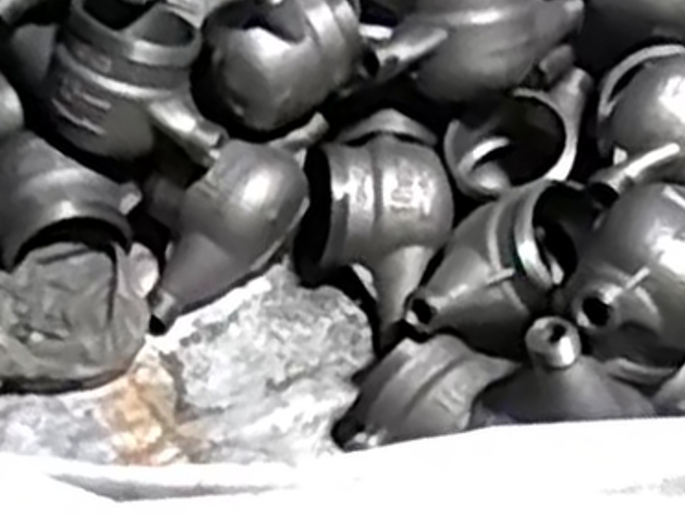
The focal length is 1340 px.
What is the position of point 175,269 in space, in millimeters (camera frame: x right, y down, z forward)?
(-103, 8, 827)

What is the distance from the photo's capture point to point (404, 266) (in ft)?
2.711

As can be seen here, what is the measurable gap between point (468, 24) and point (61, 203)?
0.262 metres

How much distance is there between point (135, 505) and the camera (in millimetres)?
555

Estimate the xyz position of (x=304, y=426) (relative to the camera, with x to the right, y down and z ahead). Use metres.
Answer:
(-0.023, 0.102, 0.806)

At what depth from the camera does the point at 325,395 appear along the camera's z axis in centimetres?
81.9

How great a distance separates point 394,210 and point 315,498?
292mm

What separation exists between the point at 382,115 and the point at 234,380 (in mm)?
191

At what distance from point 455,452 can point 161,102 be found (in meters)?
0.309

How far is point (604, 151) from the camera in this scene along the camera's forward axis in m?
0.791

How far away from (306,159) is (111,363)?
0.576 ft

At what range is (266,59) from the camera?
0.795m

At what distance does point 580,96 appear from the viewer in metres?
0.895

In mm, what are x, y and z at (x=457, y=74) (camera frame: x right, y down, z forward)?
(67, -106, 806)

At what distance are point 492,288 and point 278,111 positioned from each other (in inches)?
6.73

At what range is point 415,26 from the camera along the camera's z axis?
2.671ft

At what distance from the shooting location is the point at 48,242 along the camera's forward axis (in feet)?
2.654

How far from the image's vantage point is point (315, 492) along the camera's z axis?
0.565 metres
